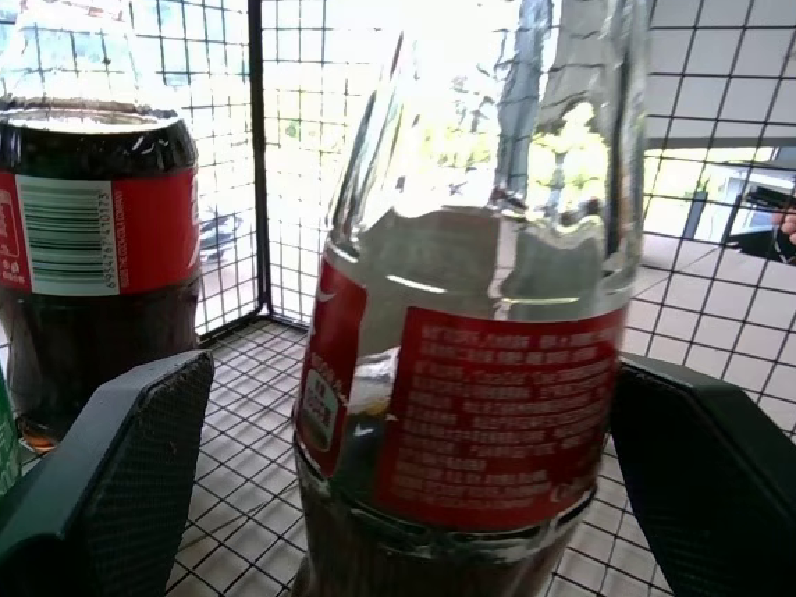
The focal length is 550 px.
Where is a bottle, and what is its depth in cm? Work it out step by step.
Location: (433, 340)
Endpoints: (315, 302), (617, 356)
Span in the image = √((617 − 315)² + (356 − 302)²) = 307 px
True span ≈ 4.1 cm
Distance = focal length × true span / span in the image = 550 × 4.1 / 307 = 7.3 cm
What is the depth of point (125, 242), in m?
0.14
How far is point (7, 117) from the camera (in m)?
0.13
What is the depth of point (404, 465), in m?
0.07
